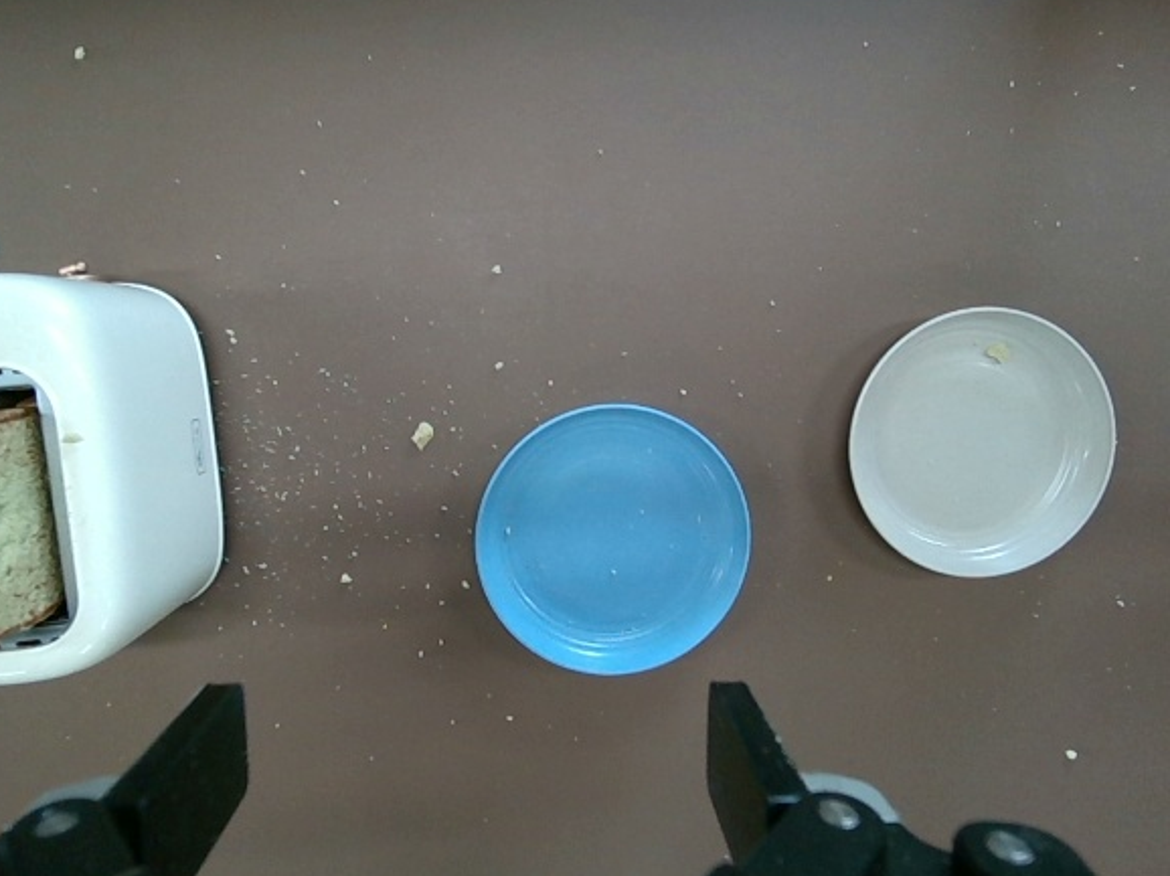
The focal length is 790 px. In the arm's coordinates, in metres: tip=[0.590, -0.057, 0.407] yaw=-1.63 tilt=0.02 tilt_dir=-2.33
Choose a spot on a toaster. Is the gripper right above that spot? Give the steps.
Toaster: at (106, 355)
Spot straight below the gripper: (507, 432)
Error right in the image ~ -0.216 m
Error up in the image ~ 0.066 m
Image right, in the arm's axes = (cos(yaw), sin(yaw)) = (cos(-1.63), sin(-1.63)) = (-0.059, -0.998)
Image up, in the arm's axes = (-sin(yaw), cos(yaw)) = (0.998, -0.059)
Move = error right * image right + error up * image up = -0.216 * (-0.059, -0.998) + 0.066 * (0.998, -0.059) = (0.079, 0.212) m
New position = tip + move = (0.590, -0.057) + (0.079, 0.212) = (0.669, 0.155) m
Distance to move = sqrt(0.079**2 + 0.212**2) = 0.226 m
Lined up (within 0.02 m)? 0.226 >= 0.02, so no
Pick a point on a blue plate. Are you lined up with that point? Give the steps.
Blue plate: at (614, 527)
Spot straight below the gripper: (507, 432)
Error right in the image ~ 0.077 m
Error up in the image ~ -0.071 m
Image right, in the arm's axes = (cos(yaw), sin(yaw)) = (cos(-1.63), sin(-1.63)) = (-0.059, -0.998)
Image up, in the arm's axes = (-sin(yaw), cos(yaw)) = (0.998, -0.059)
Move = error right * image right + error up * image up = 0.077 * (-0.059, -0.998) + (-0.071) * (0.998, -0.059) = (-0.075, -0.073) m
New position = tip + move = (0.590, -0.057) + (-0.075, -0.073) = (0.515, -0.130) m
Distance to move = sqrt((-0.075)**2 + (-0.073)**2) = 0.105 m
Lined up (within 0.02 m)? 0.105 >= 0.02, so no
